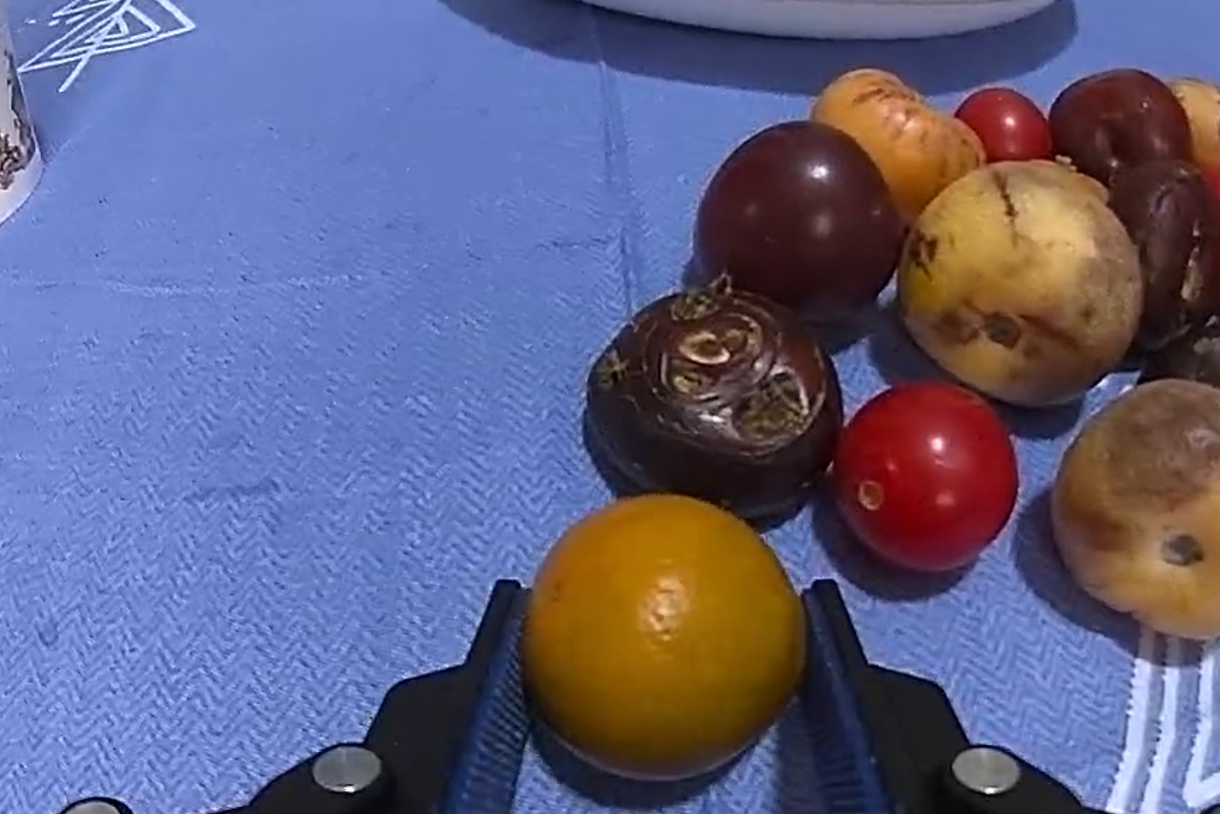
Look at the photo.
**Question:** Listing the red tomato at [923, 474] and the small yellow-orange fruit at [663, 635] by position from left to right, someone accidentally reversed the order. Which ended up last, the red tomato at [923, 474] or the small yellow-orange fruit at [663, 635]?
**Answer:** the small yellow-orange fruit

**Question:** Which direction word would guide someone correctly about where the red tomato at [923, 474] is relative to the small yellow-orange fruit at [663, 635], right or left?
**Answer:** right

